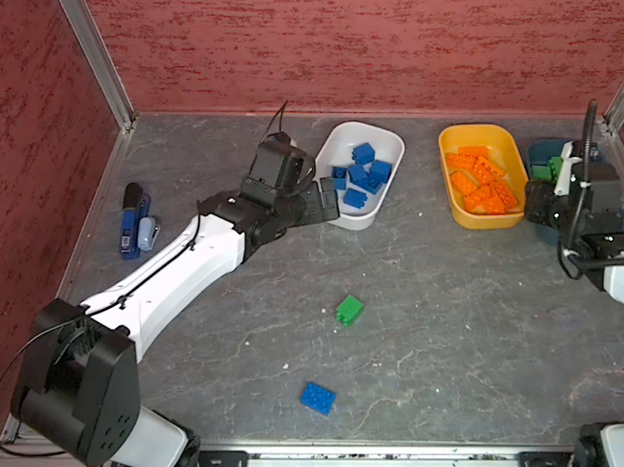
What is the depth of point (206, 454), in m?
0.77
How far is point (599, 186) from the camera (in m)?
0.67
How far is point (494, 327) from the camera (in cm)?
91.1
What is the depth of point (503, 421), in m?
0.81
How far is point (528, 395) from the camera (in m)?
0.84
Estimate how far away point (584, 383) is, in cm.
85.1
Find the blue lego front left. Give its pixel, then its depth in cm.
(317, 397), 81.1 cm
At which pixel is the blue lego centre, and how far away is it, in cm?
(379, 172), 109.6 cm
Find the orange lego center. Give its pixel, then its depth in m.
(460, 178), 1.099 m
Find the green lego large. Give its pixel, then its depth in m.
(349, 308), 0.898 m
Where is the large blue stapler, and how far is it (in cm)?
(137, 204), 104.8 cm
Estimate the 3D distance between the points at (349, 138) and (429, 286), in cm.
36.6
